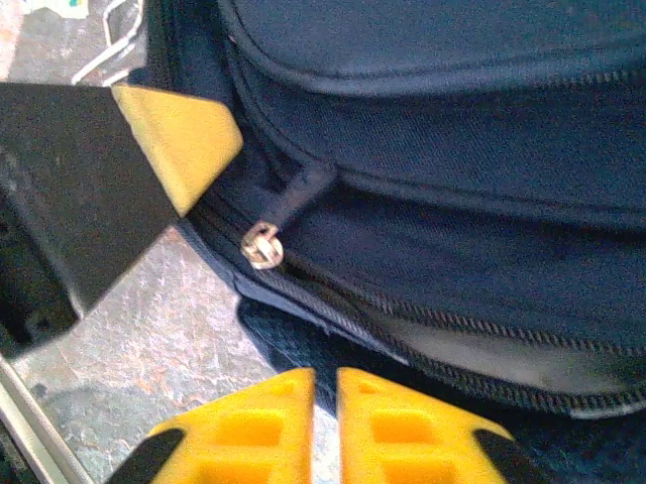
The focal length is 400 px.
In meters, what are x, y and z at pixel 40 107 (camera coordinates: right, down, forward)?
(-0.066, -0.030, 0.089)

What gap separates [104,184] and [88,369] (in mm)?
260

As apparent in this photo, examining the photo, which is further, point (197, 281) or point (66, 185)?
point (197, 281)

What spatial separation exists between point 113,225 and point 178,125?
0.032 meters

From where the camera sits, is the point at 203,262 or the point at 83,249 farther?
the point at 203,262

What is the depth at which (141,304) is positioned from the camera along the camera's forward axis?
0.270m

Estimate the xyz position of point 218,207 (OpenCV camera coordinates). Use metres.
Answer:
(-0.038, -0.011, 0.139)

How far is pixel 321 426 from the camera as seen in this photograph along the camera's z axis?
19.2cm

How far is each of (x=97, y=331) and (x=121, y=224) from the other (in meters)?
0.240

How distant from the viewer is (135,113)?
0.099 m

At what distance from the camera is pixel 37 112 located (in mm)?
89

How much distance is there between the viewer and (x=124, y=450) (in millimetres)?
266

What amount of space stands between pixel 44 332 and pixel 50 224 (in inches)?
1.14

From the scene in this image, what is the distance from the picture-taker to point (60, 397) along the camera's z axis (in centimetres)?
31.2

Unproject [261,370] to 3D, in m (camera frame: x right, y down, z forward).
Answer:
(-0.035, 0.072, 0.214)

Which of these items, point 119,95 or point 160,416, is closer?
point 119,95

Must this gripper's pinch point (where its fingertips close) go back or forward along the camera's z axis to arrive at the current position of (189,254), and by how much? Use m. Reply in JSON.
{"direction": "forward", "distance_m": 0.158}

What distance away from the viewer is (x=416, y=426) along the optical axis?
71 millimetres

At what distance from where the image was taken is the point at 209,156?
0.116 metres

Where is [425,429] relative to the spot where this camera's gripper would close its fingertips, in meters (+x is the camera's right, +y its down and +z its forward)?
(0.017, -0.001, -0.023)

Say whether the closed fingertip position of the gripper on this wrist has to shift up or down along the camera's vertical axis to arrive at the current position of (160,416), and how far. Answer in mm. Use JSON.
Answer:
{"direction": "down", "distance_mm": 79}

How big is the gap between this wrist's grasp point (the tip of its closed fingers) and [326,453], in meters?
0.119

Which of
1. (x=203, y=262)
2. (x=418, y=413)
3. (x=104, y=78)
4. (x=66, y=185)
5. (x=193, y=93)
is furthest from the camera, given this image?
(x=104, y=78)

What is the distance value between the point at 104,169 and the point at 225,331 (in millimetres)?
151

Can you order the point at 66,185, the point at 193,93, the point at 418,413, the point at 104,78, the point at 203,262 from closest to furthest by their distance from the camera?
the point at 418,413
the point at 66,185
the point at 193,93
the point at 203,262
the point at 104,78

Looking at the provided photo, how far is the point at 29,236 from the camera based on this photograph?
0.304 feet
